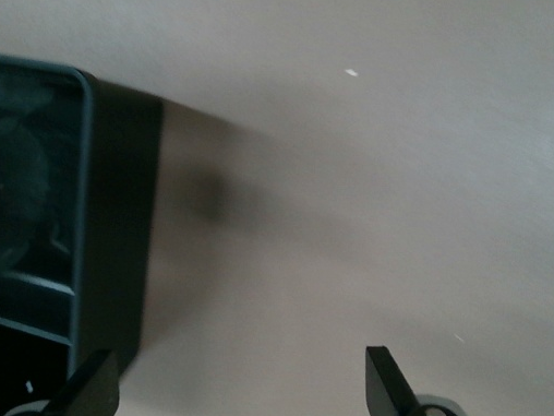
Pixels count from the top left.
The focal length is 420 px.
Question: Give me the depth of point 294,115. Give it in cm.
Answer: 28.6 cm

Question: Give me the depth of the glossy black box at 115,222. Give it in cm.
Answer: 25.0 cm

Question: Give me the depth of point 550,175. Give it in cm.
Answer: 26.2 cm

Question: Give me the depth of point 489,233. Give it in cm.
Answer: 27.6 cm

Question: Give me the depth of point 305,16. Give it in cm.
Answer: 27.2 cm

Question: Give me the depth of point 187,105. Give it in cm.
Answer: 29.9 cm

